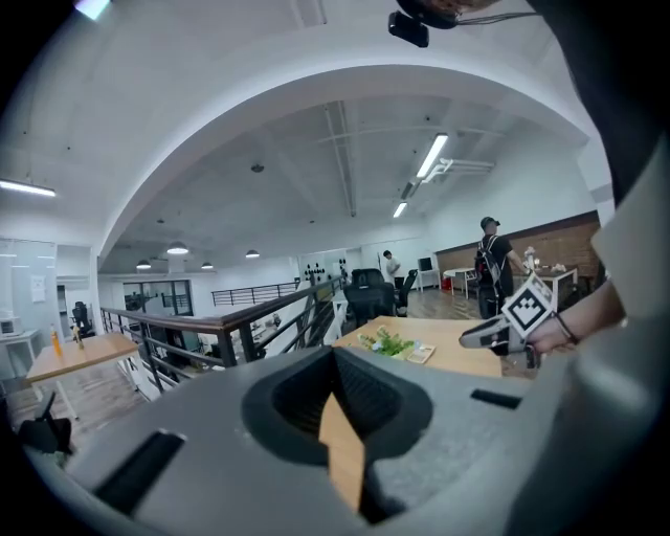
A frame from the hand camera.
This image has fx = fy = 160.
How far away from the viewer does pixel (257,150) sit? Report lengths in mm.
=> I'd estimate 2253 millimetres.
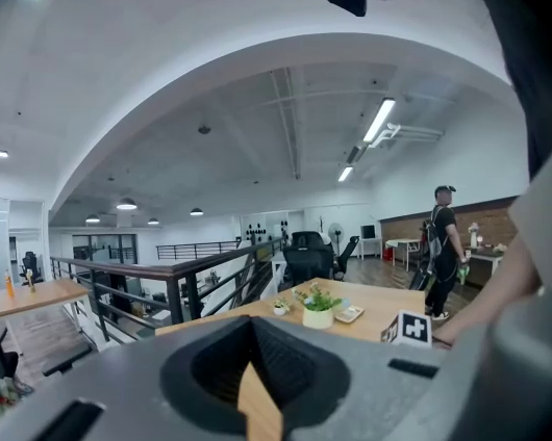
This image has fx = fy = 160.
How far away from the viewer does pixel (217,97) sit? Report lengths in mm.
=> I'd estimate 2173 millimetres.
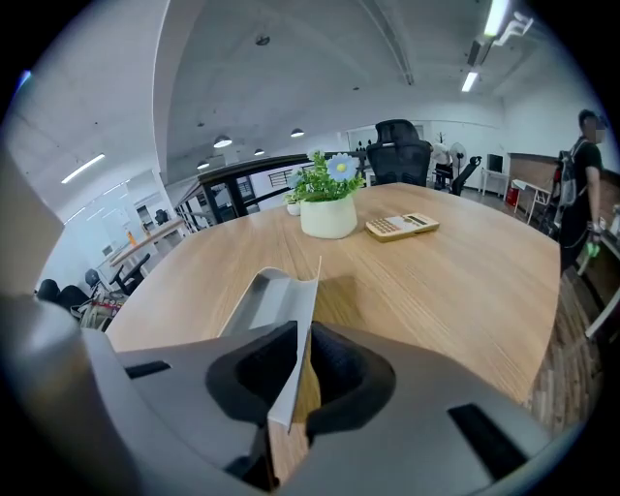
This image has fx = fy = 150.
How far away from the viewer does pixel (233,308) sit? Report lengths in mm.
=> I'd estimate 183 millimetres.
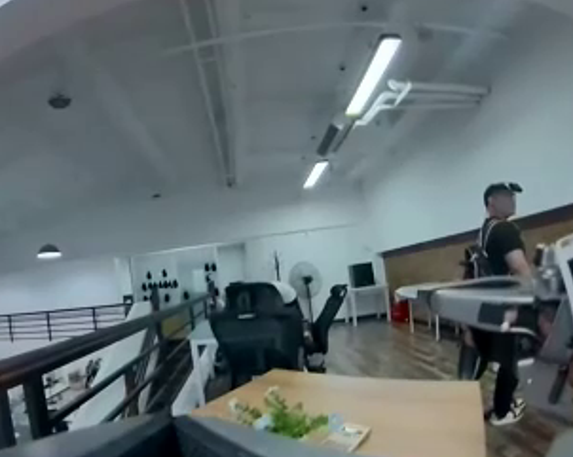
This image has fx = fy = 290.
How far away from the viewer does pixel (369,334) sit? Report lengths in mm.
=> I'd estimate 4840 millimetres.
